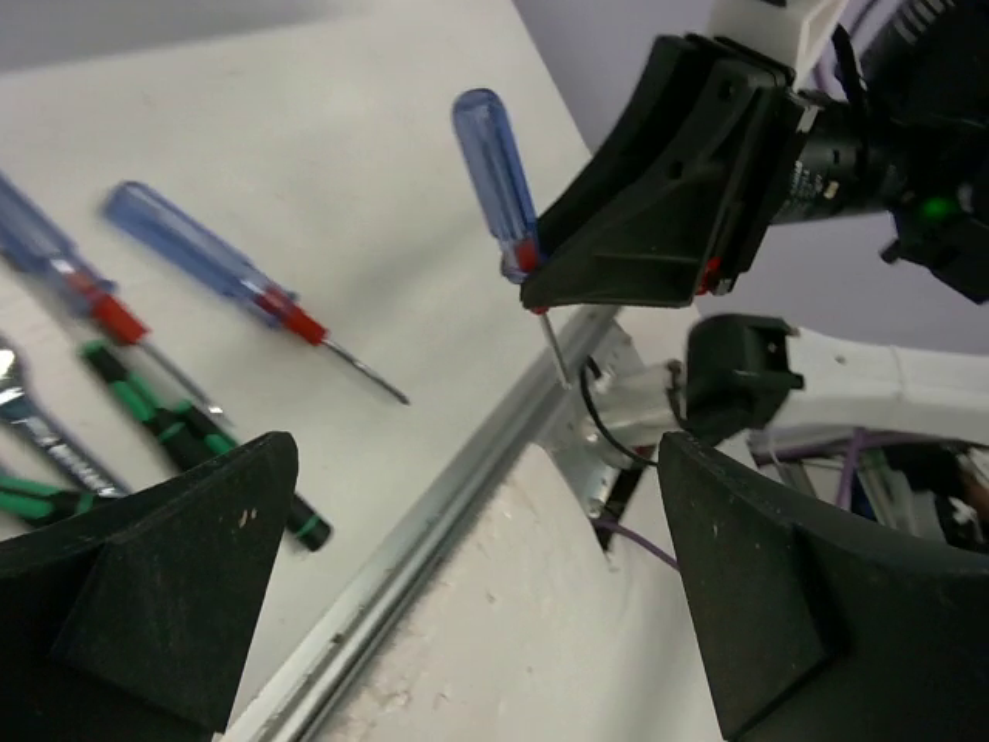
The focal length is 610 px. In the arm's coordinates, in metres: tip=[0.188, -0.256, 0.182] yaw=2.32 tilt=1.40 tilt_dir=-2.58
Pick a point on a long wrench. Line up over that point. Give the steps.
Long wrench: at (33, 424)
Going straight down, the gripper lands at: (178, 537)
Error right in the picture ≈ -0.064 m
Error up in the picture ≈ 0.037 m
Picture right, in the arm's axes = (cos(yaw), sin(yaw)) = (cos(2.32), sin(2.32)) = (-0.681, 0.732)
Picture up, in the arm's axes = (-sin(yaw), cos(yaw)) = (-0.732, -0.681)
Move = error right × picture right + error up × picture up = -0.064 × (-0.681, 0.732) + 0.037 × (-0.732, -0.681) = (0.017, -0.072) m
Target = tip + move = (0.188, -0.256) + (0.017, -0.072) = (0.205, -0.328) m
Length of the move = √(0.017² + (-0.072)²) = 0.074 m
Lined up to begin with (within 0.02 m)? 0.074 ≥ 0.02, so no
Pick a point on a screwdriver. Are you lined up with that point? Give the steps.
Screwdriver: at (139, 209)
Going straight down, the gripper lands at: (178, 537)
Error right in the picture ≈ -0.053 m
Error up in the picture ≈ 0.144 m
Picture right, in the arm's axes = (cos(yaw), sin(yaw)) = (cos(2.32), sin(2.32)) = (-0.681, 0.732)
Picture up, in the arm's axes = (-sin(yaw), cos(yaw)) = (-0.732, -0.681)
Move = error right × picture right + error up × picture up = -0.053 × (-0.681, 0.732) + 0.144 × (-0.732, -0.681) = (-0.069, -0.137) m
Target = tip + move = (0.188, -0.256) + (-0.069, -0.137) = (0.119, -0.393) m
Length of the move = √((-0.069)² + (-0.137)²) = 0.153 m
Lined up (within 0.02 m)? 0.153 ≥ 0.02, so no
